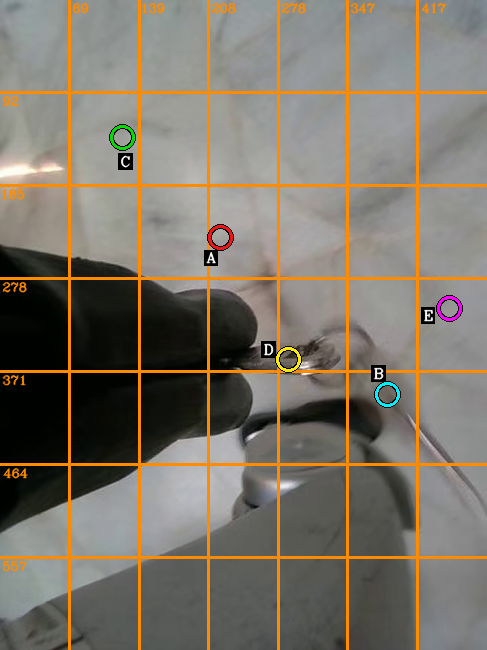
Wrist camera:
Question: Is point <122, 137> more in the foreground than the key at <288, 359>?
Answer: No.

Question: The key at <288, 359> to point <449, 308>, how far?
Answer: About 0.544 meters.

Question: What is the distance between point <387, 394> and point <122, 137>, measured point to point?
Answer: About 0.630 meters.

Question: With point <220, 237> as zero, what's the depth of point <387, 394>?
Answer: About -0.097 meters.

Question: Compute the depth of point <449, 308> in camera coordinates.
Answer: About 0.556 meters.

